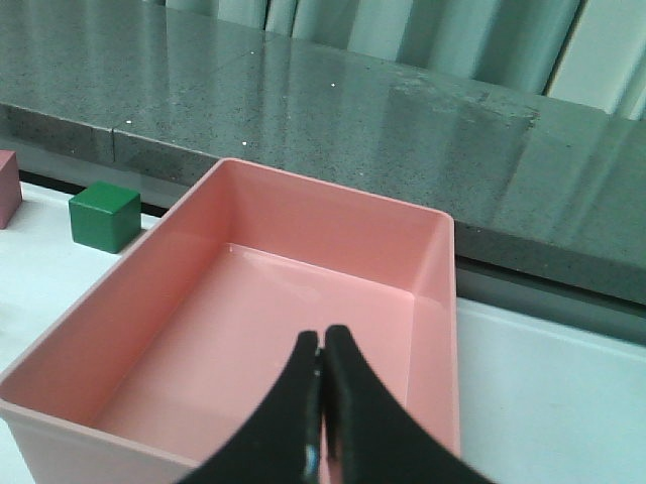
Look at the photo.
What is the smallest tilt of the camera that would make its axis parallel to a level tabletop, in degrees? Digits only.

34

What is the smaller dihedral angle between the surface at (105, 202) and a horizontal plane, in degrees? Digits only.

2

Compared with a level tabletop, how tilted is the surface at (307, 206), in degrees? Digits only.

89

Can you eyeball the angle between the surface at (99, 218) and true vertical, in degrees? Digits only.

2

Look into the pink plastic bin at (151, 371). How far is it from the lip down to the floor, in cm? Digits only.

9.7

